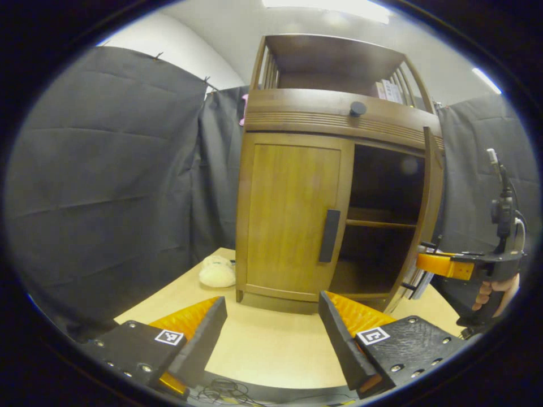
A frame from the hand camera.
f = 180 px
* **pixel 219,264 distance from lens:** 75.7 centimeters
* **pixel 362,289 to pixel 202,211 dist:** 125.4 centimeters
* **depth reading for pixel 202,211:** 137.7 centimeters
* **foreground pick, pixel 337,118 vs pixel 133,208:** pixel 337,118
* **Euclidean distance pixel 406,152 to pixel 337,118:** 24.3 centimeters
